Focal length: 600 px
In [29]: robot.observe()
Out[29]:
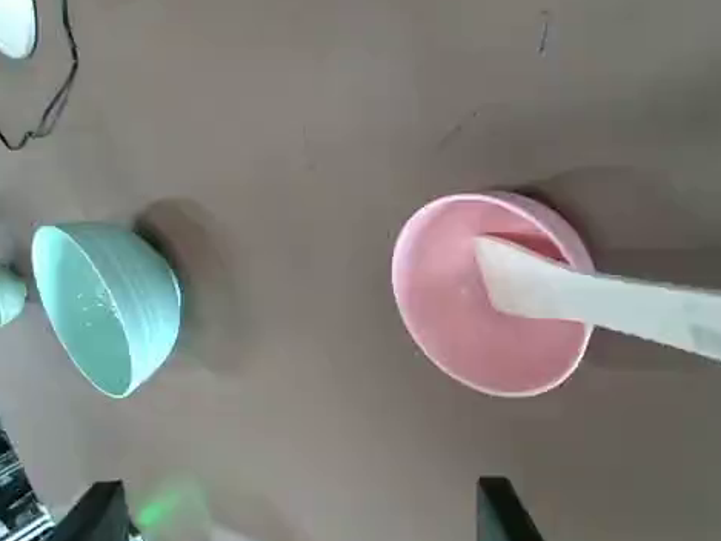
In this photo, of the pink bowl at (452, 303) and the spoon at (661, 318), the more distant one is the pink bowl.
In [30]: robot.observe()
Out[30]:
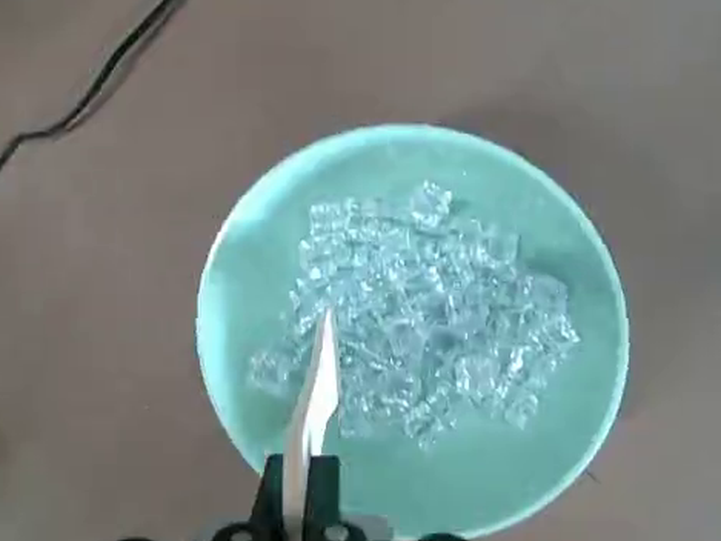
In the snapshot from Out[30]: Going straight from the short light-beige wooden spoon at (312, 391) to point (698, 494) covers 30.1 cm.
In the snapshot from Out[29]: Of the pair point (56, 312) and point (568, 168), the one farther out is point (56, 312).
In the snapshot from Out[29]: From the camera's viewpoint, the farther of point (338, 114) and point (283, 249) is point (283, 249).
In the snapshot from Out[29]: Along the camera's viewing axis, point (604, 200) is 32.4 cm out.
